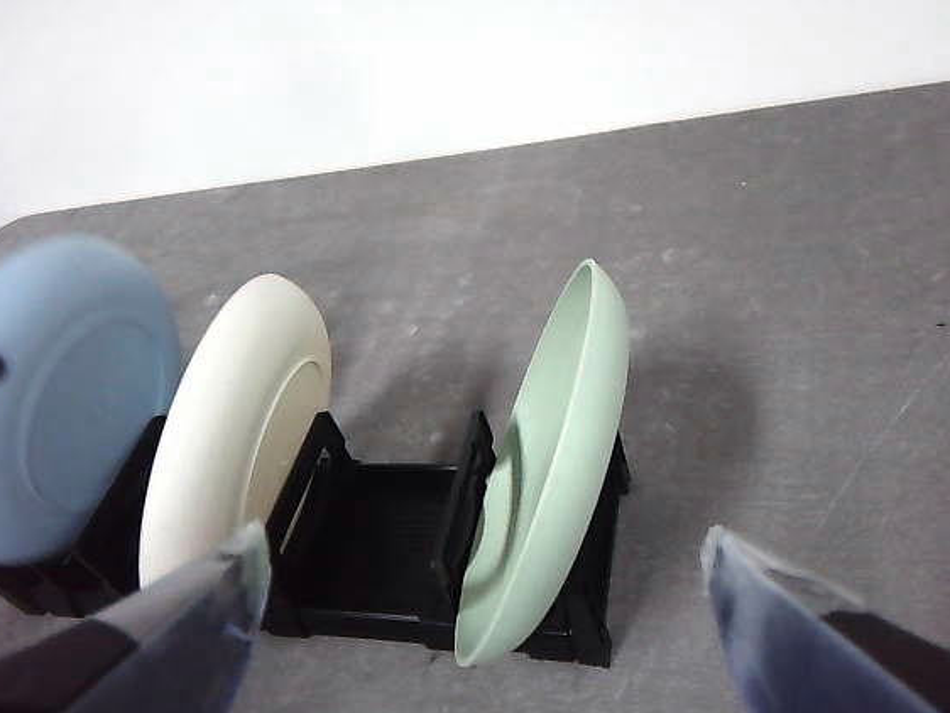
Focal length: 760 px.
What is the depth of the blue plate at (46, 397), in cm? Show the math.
Actual span ≈ 18.7 cm
Edge pixels: (17, 562), (89, 237)
Span in the image = sqrt((89 - 17)^2 + (562 - 237)^2) = 333 px
Depth = focal length * actual span / span in the image = 760 * 18.7 / 333 = 42.7 cm
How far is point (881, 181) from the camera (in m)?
0.58
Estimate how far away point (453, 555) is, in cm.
40.4
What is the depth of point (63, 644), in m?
0.09
